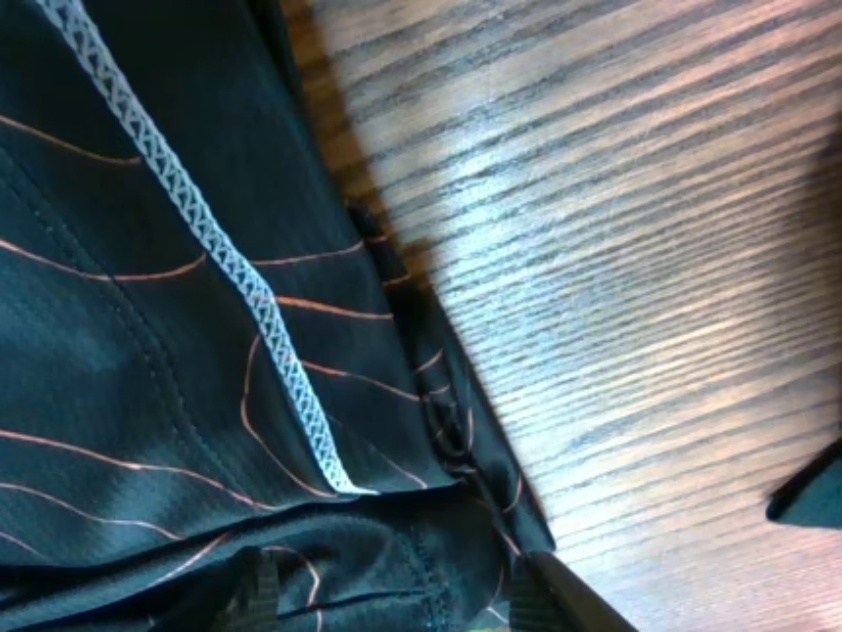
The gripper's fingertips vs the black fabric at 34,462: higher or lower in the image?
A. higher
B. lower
B.

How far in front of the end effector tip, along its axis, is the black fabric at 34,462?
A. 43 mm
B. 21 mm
B.

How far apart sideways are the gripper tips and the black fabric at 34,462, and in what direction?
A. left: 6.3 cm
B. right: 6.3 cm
A.

